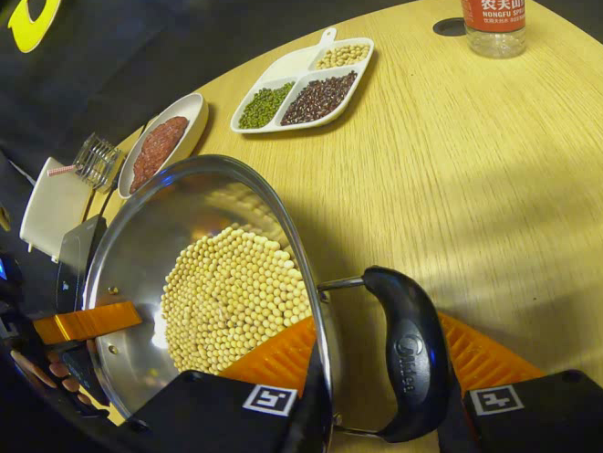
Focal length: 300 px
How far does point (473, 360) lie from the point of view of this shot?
From where the picture was taken, point (473, 360) is about 83 mm away.
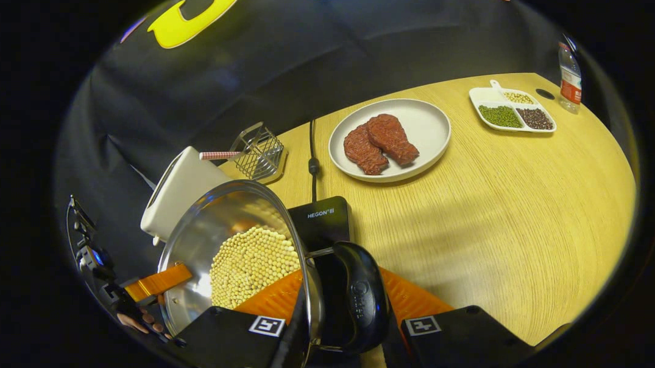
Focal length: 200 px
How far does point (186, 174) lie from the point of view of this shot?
From where the picture was taken, point (186, 174) is about 322 mm away.
